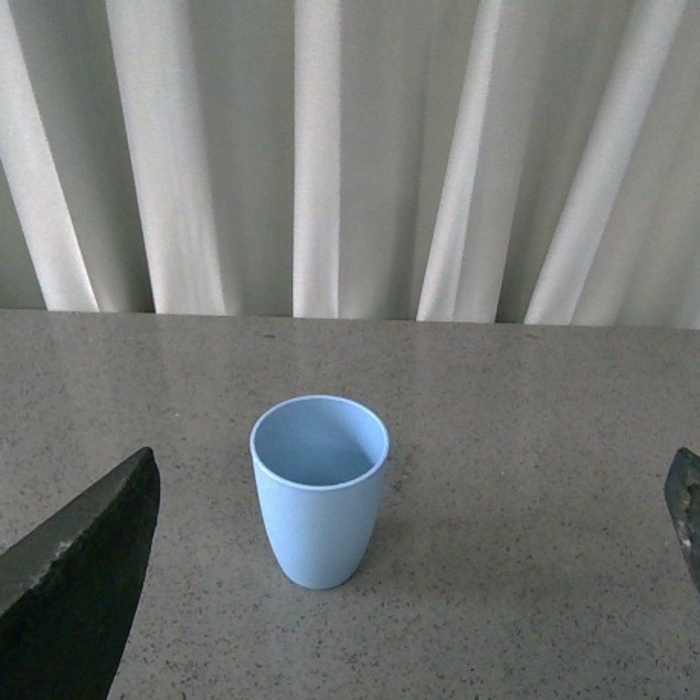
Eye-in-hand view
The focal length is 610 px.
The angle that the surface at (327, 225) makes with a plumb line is 7°.
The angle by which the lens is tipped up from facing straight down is 57°.
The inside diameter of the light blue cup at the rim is 75 millimetres.
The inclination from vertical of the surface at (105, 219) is 1°.
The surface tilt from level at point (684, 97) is 87°.
